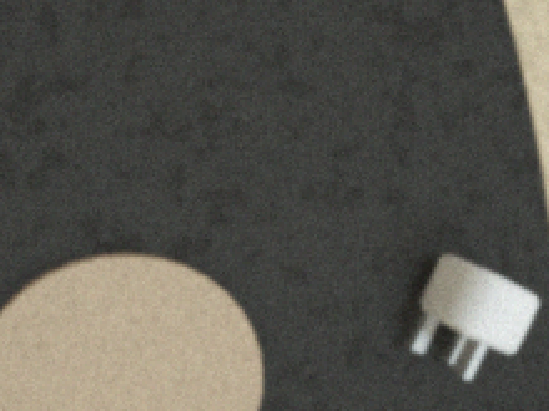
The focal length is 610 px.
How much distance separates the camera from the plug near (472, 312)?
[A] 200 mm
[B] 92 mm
[A] 200 mm
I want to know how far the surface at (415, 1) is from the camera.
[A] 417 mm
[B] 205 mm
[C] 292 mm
[B] 205 mm
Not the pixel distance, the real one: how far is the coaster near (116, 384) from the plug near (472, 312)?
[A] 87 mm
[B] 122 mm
[B] 122 mm
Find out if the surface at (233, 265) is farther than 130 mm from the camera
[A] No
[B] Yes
[B] Yes
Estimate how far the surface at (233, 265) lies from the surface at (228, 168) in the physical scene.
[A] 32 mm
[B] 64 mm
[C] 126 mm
[A] 32 mm
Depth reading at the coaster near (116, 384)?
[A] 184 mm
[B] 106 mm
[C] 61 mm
[A] 184 mm
